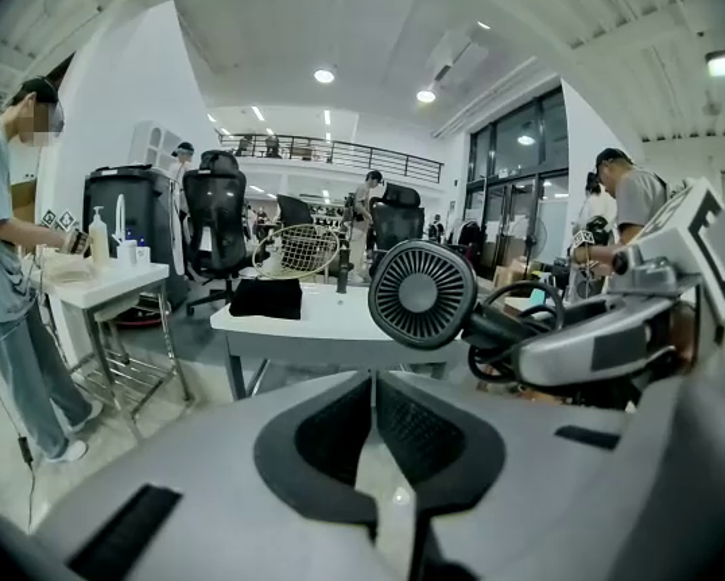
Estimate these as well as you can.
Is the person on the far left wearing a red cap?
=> No, the cap is black
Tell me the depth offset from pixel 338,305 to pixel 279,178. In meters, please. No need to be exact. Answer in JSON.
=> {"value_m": 4.7}
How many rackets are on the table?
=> Just one
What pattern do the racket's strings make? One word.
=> Grid
